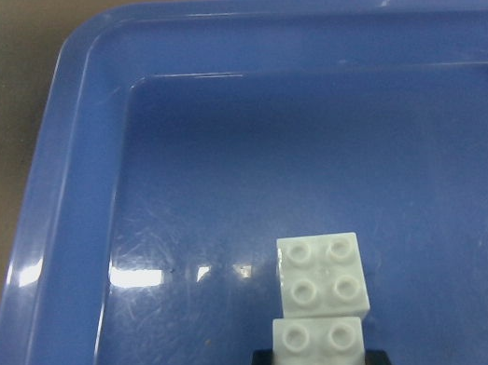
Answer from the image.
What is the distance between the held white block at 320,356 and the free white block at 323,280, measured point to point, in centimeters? 3
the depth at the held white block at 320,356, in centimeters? 15
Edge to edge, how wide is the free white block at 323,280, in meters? 0.03
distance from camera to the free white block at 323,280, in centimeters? 16
